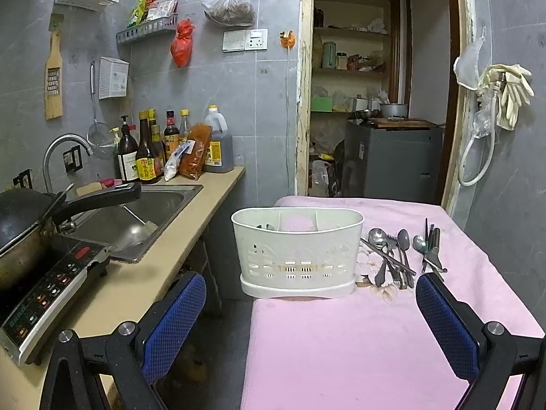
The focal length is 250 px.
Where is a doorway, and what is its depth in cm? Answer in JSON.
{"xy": [408, 84], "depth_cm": 181.7}
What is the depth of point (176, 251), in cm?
44.0
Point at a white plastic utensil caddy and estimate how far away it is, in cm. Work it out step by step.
Position in the image: (290, 250)
Edges: (238, 252), (357, 252)
Size in pixels = 357 - 238 = 119 px
Actual size: about 17.0 cm
Distance = focal length * actual size / size in pixels = 250 * 17.0 / 119 = 35.7 cm
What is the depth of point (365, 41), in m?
1.909
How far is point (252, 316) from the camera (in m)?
0.340
